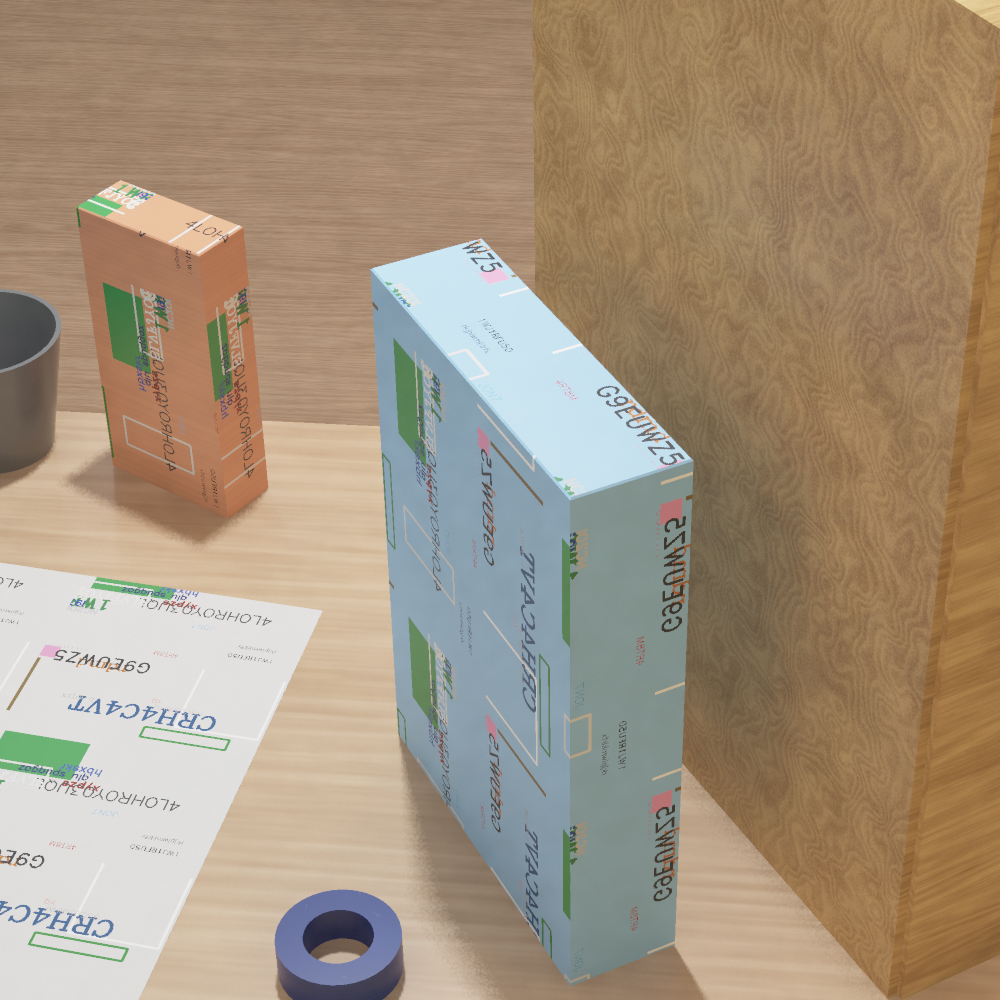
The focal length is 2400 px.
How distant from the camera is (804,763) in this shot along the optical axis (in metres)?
1.066

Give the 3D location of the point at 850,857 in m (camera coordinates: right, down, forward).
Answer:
(0.154, 0.157, 1.054)

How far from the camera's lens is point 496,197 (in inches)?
115.29

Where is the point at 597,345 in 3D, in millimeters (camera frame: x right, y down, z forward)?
(46, -73, 1126)

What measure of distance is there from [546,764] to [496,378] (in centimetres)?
16.9

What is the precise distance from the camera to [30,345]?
1.408m

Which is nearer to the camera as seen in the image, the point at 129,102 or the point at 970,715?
the point at 970,715

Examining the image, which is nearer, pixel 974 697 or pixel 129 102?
pixel 974 697

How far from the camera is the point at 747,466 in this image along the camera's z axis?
1028mm

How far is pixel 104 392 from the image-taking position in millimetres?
1357

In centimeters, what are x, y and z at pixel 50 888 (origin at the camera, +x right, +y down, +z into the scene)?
(-21.1, 18.2, 112.6)

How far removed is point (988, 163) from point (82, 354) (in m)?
1.968

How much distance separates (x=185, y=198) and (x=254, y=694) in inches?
70.52

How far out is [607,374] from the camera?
97.0cm

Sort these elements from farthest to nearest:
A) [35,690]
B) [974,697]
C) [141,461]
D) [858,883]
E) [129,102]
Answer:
[129,102], [141,461], [35,690], [858,883], [974,697]

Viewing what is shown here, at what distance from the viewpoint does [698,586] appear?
1.108 meters

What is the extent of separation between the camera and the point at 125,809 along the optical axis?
1.167 meters

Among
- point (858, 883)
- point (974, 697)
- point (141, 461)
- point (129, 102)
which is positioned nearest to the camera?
point (974, 697)

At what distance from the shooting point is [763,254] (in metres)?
0.961

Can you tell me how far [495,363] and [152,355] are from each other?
0.383 meters

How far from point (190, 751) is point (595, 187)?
353mm

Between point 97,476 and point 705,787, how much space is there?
424mm

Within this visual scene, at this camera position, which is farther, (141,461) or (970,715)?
(141,461)
